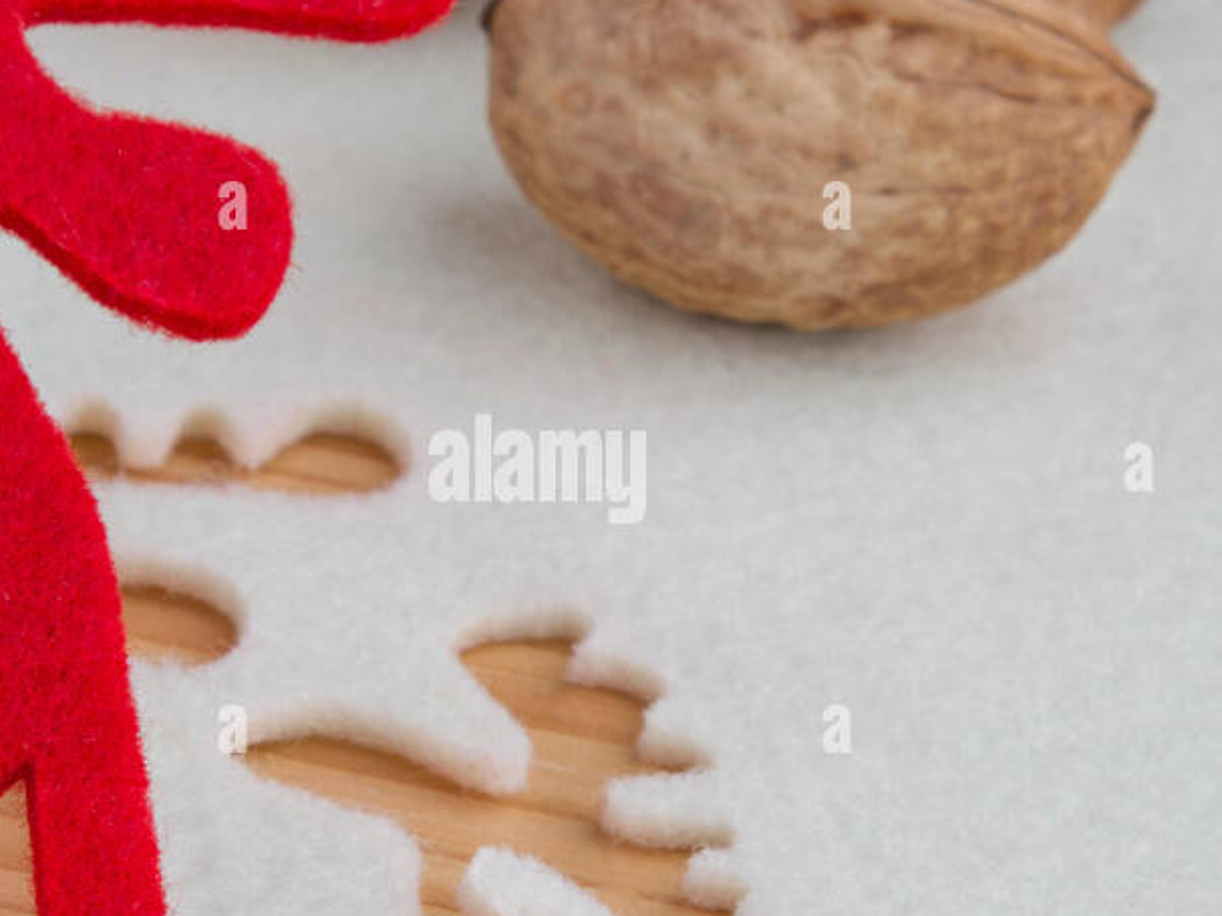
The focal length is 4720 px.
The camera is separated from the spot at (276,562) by 33.3 centimetres.
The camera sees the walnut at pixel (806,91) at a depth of 34.2 centimetres.
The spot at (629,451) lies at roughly 34.9 centimetres from the camera.
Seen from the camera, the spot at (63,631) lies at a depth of 27.9 centimetres.
